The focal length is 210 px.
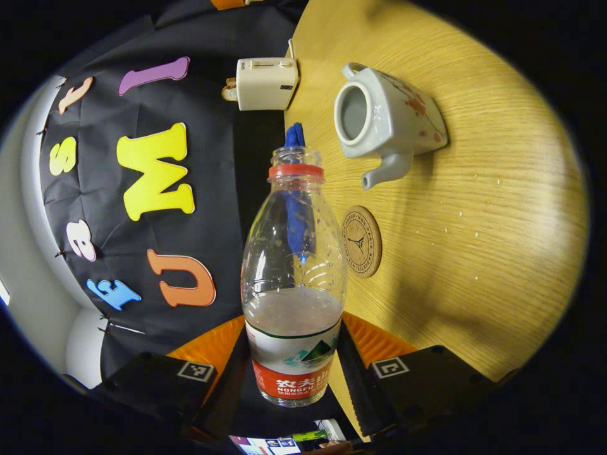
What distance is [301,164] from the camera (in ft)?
0.311

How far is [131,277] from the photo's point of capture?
1.978 feet

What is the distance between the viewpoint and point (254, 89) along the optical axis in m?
0.355

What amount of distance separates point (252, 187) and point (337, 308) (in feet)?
1.818

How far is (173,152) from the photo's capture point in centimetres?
50.3

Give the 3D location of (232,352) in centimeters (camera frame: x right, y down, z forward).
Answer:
(-3.5, 7.3, 8.0)

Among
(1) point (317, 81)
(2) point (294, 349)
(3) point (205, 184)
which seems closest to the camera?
(2) point (294, 349)

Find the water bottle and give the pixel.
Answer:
[294,278]

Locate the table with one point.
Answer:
(479, 208)

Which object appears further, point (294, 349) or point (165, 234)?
point (165, 234)

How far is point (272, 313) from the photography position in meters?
0.090

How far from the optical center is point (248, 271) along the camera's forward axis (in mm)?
96

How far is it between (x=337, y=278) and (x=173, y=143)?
2.202ft

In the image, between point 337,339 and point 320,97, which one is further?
point 320,97

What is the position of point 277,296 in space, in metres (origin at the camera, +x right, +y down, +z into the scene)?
(-0.012, 0.038, 0.091)

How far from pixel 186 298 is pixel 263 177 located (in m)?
0.606

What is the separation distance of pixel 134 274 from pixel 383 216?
0.915 m

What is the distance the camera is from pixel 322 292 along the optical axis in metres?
0.094

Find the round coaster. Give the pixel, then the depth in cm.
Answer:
[362,241], 22.1 cm

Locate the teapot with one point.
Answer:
(385,123)

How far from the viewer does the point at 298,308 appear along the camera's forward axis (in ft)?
0.296
